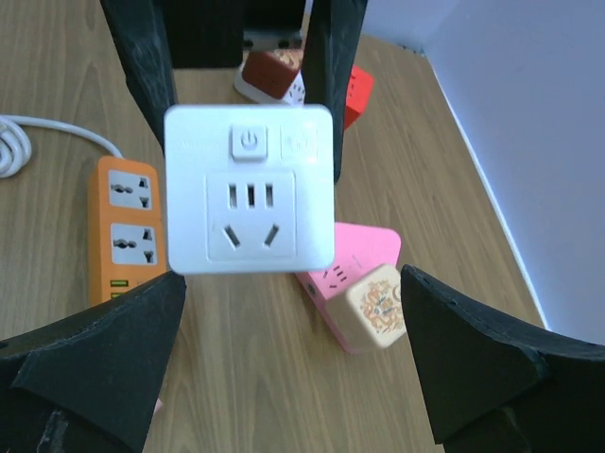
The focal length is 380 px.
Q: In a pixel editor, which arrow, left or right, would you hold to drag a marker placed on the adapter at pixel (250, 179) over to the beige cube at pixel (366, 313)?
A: Right
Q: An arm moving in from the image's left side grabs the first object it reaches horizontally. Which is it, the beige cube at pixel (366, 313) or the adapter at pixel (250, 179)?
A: The adapter
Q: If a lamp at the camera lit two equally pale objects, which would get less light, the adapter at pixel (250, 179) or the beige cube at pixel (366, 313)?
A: The beige cube
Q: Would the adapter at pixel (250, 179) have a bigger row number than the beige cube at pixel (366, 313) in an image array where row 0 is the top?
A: No
